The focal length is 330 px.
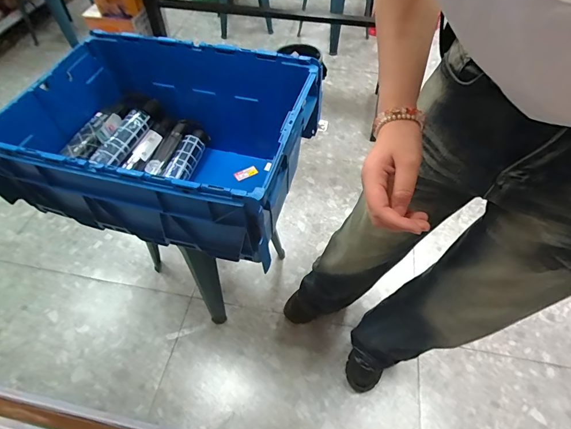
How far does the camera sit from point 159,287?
3.894 feet

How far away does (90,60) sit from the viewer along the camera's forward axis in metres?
0.81

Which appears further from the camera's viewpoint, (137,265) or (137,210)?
(137,265)

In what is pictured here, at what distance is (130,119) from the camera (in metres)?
0.84

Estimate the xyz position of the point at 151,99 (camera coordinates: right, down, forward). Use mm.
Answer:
(-364, -312, 902)

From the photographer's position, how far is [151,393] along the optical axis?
99.9cm

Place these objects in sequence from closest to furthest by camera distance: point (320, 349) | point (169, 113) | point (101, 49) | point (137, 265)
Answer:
point (101, 49) → point (169, 113) → point (320, 349) → point (137, 265)

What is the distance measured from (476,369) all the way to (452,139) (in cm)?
92.9

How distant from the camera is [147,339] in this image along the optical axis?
1.07 meters

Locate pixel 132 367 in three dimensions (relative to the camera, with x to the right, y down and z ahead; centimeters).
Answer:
(-47.1, 47.1, 102.3)

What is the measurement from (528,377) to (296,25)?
233.4 centimetres

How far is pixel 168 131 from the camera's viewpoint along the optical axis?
91.6 cm

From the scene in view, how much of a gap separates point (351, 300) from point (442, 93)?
742mm

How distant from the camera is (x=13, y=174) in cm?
59.6

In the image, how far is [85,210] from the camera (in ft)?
2.14

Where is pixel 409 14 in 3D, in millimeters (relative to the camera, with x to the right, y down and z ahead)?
(141, -227, 376)

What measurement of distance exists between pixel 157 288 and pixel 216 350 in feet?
1.02

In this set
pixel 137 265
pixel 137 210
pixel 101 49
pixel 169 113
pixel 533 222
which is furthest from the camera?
pixel 137 265

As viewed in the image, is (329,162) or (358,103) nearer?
(329,162)

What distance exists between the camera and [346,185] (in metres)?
1.50

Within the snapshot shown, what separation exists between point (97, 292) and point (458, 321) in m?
1.12

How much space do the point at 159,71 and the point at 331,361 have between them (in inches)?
39.23
